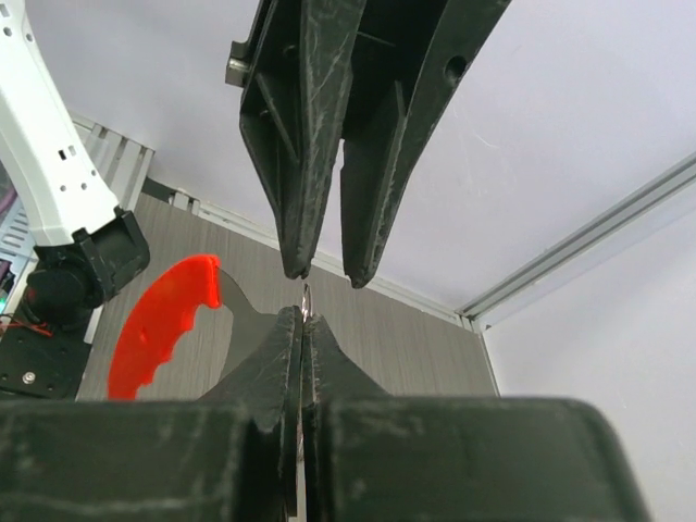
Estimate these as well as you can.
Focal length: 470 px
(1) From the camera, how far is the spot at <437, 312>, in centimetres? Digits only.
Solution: 95.6
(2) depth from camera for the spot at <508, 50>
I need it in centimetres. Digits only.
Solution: 63.0
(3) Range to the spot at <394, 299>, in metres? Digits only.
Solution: 0.876
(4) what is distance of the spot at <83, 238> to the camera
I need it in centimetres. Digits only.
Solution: 37.2
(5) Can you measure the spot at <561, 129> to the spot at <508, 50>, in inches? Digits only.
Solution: 6.5
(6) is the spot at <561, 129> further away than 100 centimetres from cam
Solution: No.
